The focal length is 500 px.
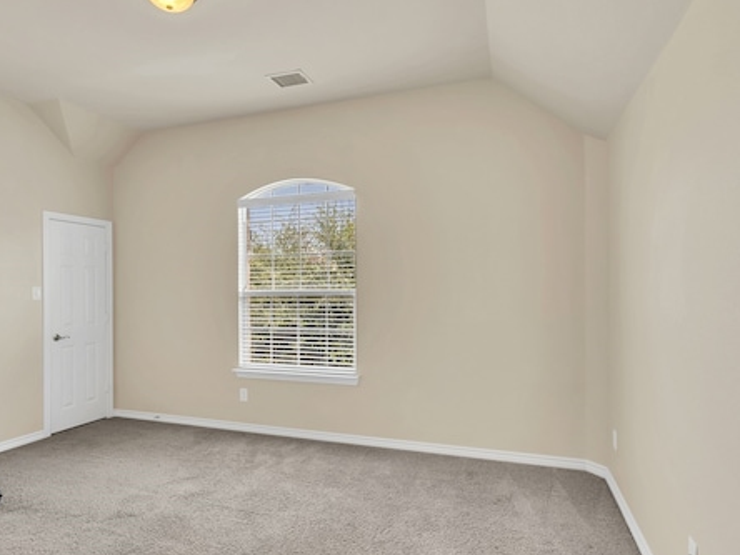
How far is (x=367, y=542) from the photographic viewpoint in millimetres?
2526

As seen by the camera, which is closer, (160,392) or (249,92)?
(249,92)

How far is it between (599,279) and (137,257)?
4.21 metres

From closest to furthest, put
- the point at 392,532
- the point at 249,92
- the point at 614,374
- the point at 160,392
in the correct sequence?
the point at 392,532 < the point at 614,374 < the point at 249,92 < the point at 160,392

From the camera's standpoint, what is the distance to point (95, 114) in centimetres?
447

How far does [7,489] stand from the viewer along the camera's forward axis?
3140 mm

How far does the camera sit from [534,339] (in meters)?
3.72

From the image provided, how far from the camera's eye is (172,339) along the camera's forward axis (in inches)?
189

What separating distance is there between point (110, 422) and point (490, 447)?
11.9 ft

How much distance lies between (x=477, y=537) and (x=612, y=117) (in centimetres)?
261

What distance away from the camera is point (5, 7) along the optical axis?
2772 millimetres

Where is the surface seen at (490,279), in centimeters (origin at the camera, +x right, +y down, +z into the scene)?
(92, 2, 382)

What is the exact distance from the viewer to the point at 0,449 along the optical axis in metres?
3.90

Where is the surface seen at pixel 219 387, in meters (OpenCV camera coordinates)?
(-1.43, 1.05, 4.62)

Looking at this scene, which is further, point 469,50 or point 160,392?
point 160,392

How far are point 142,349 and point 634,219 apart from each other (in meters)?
4.44

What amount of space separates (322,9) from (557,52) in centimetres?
133

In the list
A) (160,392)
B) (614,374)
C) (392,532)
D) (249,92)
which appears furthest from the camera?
(160,392)

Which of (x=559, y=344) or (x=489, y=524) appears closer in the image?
(x=489, y=524)

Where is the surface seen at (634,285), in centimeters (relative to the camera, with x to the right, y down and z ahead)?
(144, 5, 276)

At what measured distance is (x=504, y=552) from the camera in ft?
8.02

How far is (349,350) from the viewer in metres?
4.24

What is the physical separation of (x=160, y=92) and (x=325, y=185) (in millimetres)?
1508
